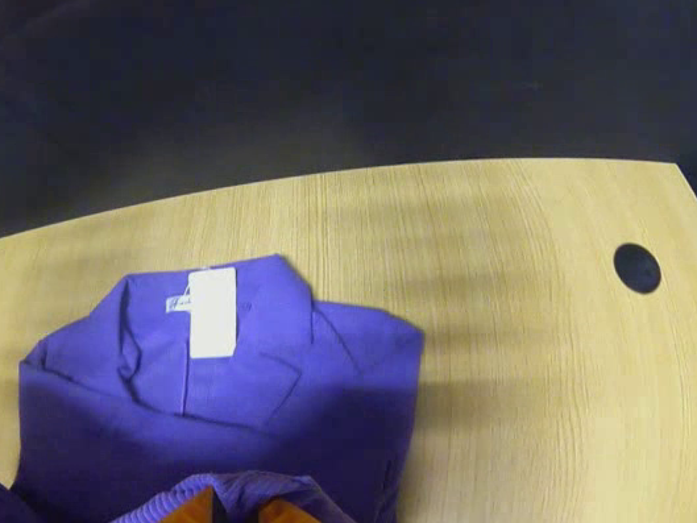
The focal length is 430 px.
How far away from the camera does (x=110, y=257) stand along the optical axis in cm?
45.2

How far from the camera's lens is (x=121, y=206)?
0.47 m

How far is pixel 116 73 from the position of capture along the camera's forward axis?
0.791 feet

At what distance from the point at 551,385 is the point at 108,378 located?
39.6 centimetres

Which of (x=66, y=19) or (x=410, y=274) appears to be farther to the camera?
(x=410, y=274)

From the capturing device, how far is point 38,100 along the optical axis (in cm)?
24.3

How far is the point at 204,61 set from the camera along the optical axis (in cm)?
25.2

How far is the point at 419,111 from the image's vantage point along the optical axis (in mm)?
335

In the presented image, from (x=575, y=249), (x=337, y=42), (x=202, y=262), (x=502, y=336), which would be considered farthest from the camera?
(x=202, y=262)

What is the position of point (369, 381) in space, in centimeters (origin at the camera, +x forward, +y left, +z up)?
(32.0, -2.0, -10.4)

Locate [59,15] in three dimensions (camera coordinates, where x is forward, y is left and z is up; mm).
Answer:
(172, 153, 183)

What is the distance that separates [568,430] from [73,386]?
0.46m

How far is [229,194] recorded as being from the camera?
47.5 centimetres

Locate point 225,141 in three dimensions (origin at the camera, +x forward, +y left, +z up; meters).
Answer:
(0.364, 0.105, 0.128)

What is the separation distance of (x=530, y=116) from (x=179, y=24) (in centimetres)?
28.9

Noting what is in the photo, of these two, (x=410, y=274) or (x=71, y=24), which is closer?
(x=71, y=24)

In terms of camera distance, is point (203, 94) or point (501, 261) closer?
point (203, 94)

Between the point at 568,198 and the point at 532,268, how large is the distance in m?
0.11

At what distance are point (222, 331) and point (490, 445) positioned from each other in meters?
0.26

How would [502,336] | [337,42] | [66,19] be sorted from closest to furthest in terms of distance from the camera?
[66,19], [337,42], [502,336]

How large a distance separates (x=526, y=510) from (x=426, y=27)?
0.38m

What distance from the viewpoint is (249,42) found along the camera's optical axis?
0.792 ft

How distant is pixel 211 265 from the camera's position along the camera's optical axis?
421mm
